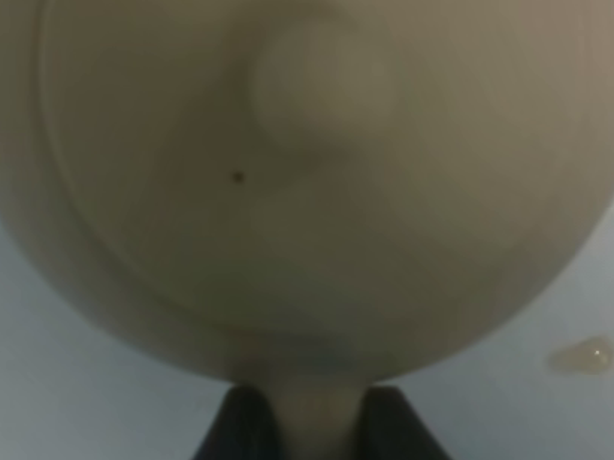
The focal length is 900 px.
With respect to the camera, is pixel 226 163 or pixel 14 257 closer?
pixel 226 163

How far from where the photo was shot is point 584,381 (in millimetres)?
188

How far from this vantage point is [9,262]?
0.173 m

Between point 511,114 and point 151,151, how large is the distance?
0.143 ft

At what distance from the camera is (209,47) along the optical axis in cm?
10.5

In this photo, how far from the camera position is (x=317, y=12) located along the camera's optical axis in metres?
0.103

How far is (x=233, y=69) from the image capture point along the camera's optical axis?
0.105 meters

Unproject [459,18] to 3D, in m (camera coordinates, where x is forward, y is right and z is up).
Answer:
(0.105, 0.018, 0.025)

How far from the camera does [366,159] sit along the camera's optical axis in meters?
0.107

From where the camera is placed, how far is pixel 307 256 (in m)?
0.111

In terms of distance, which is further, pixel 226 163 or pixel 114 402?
pixel 114 402

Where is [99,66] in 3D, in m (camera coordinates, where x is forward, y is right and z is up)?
(0.107, -0.025, 0.020)

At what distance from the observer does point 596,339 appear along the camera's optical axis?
18.4cm

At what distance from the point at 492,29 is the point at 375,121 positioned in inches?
0.70

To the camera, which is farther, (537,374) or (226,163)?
(537,374)

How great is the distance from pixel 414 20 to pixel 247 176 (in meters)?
0.027

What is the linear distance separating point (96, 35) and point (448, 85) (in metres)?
0.042

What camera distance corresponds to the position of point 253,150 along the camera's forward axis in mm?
108

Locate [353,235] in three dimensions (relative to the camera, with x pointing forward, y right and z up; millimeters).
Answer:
(111, 6, -1)

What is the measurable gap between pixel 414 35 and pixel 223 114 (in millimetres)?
24
